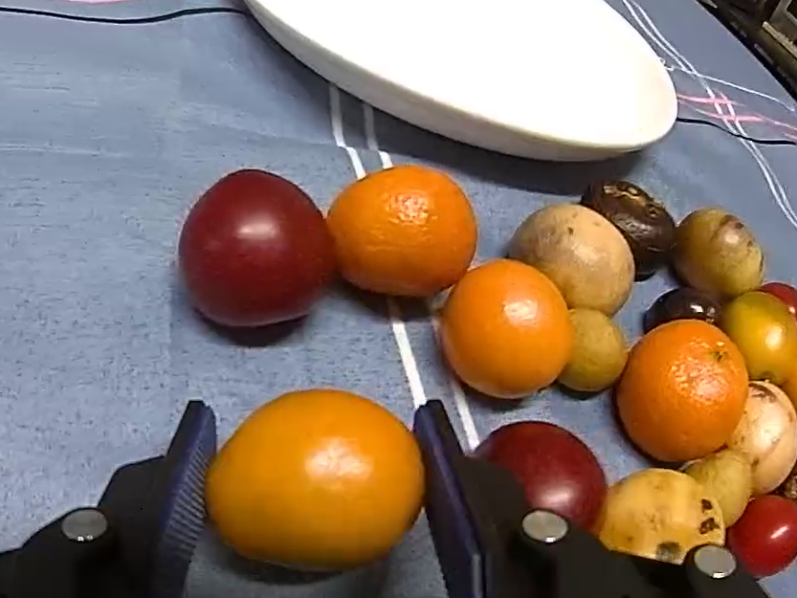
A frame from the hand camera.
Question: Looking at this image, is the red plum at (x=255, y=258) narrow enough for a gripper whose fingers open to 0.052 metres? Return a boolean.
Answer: True

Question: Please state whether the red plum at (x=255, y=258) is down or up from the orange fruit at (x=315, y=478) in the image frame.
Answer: Up

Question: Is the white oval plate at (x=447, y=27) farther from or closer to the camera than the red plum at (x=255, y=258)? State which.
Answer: Farther

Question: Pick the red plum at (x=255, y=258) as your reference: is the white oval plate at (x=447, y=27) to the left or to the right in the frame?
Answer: Right

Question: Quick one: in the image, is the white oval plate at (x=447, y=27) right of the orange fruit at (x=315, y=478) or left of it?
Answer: Right

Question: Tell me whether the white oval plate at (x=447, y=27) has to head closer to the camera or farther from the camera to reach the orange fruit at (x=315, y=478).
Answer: Closer

